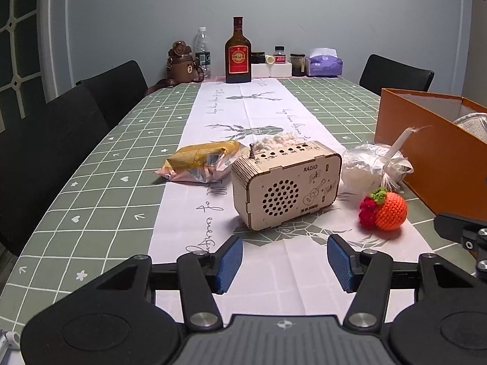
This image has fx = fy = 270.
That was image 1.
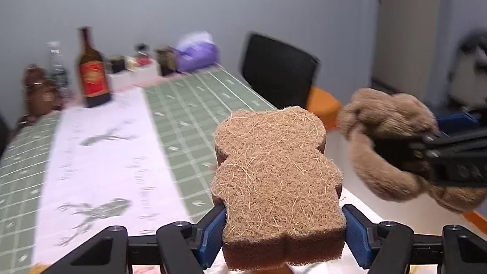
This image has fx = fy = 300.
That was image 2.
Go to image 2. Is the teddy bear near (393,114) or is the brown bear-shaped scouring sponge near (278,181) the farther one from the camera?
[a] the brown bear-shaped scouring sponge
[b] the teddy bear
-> b
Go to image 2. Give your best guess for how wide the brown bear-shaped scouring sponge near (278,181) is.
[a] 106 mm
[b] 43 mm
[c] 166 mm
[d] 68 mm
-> d
